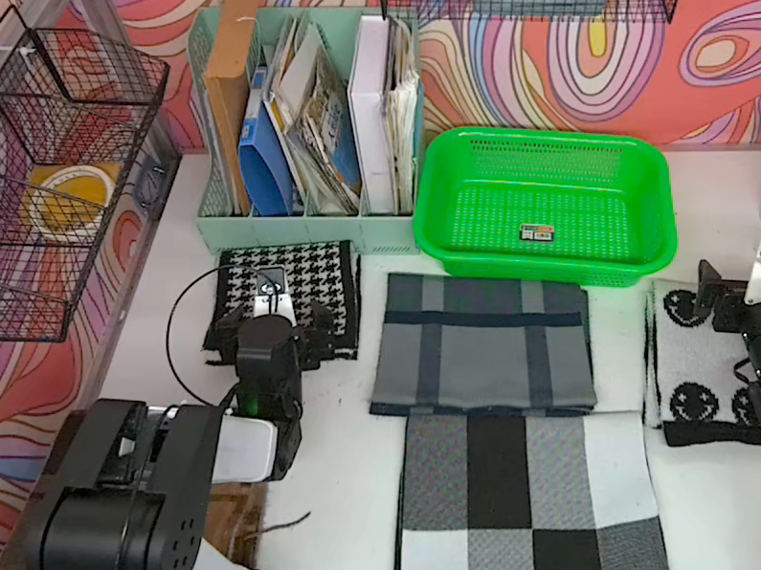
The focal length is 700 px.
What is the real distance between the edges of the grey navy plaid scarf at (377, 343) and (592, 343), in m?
0.30
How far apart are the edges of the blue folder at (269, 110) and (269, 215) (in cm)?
15.8
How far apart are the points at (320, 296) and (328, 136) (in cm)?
23.3
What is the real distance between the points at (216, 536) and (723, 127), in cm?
101.0
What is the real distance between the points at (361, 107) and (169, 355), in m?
0.39
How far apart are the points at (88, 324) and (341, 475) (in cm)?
42.9
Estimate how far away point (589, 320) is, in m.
1.00
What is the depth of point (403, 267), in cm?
106.4
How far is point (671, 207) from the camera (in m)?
1.02
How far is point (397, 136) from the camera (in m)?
1.00
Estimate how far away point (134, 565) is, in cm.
44.2
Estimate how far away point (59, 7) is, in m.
0.89
